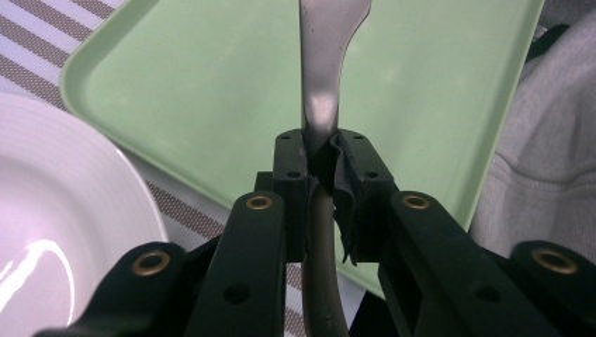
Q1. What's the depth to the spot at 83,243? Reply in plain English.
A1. The camera is 6.2 inches from the spot at 83,243.

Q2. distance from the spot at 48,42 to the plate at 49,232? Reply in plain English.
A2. About 5.1 inches.

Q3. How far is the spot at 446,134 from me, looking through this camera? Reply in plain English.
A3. Roughly 8.9 inches.

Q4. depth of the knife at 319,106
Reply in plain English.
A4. Depth: 3.9 inches.

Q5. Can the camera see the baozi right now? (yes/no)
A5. No

